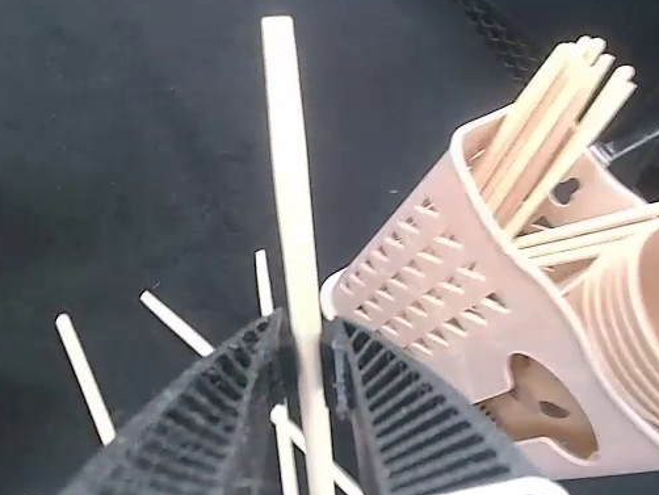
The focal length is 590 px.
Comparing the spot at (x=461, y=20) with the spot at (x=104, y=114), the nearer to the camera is the spot at (x=104, y=114).
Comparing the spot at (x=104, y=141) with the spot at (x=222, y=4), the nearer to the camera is the spot at (x=104, y=141).
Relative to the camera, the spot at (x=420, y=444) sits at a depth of 0.090 meters.
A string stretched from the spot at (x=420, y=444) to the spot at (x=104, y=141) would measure 0.287 meters.
